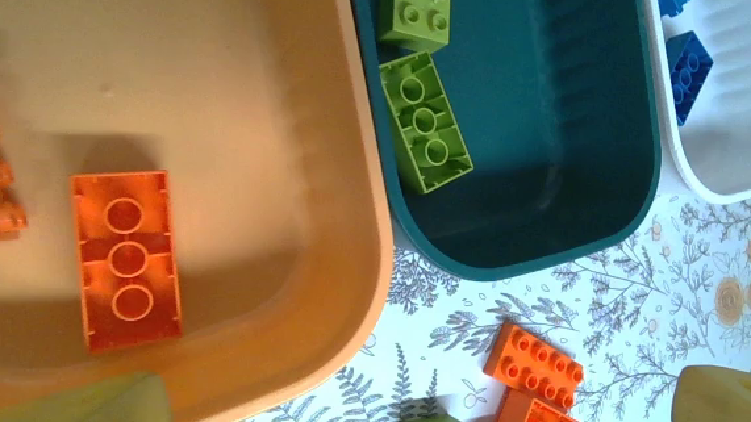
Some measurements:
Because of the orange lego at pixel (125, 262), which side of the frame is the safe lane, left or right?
right
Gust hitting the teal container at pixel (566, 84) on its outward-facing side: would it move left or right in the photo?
left
